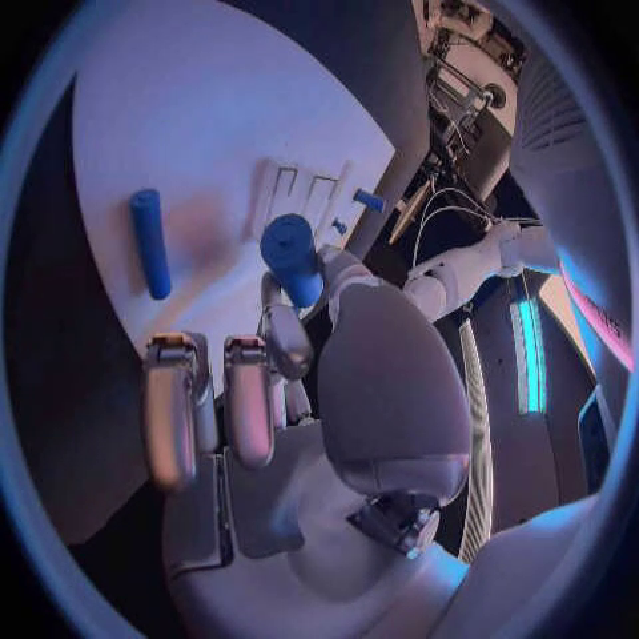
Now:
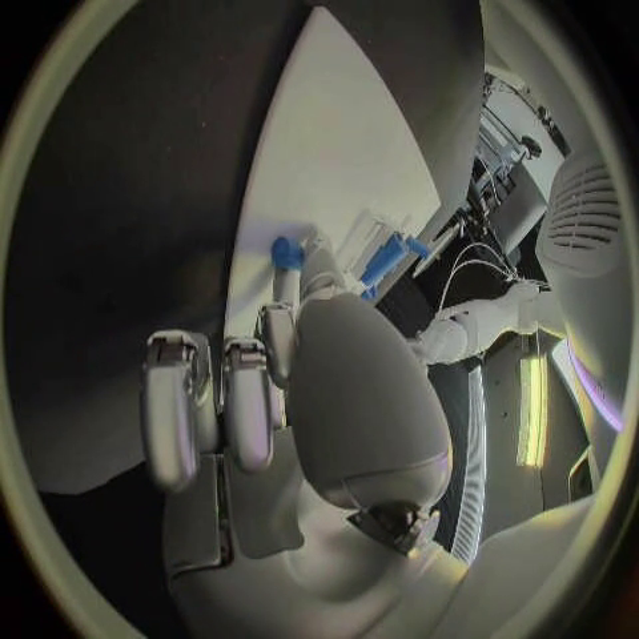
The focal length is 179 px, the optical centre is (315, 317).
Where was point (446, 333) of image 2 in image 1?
[422, 291]
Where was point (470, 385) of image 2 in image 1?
[461, 340]
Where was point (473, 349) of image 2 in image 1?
[454, 303]
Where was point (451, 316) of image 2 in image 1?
[426, 271]
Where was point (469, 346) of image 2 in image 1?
[449, 300]
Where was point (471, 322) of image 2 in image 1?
[449, 274]
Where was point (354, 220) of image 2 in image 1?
[251, 176]
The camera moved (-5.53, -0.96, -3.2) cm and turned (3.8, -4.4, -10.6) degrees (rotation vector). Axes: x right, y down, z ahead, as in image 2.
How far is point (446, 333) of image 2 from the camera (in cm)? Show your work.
Match in image 1: (422, 291)
Lens distortion: too large to triangulate
Estimated depth ≈ 33.2 cm
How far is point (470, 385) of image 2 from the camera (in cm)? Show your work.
Match in image 1: (461, 340)
Lens distortion: too large to triangulate
Estimated depth ≈ 218.4 cm
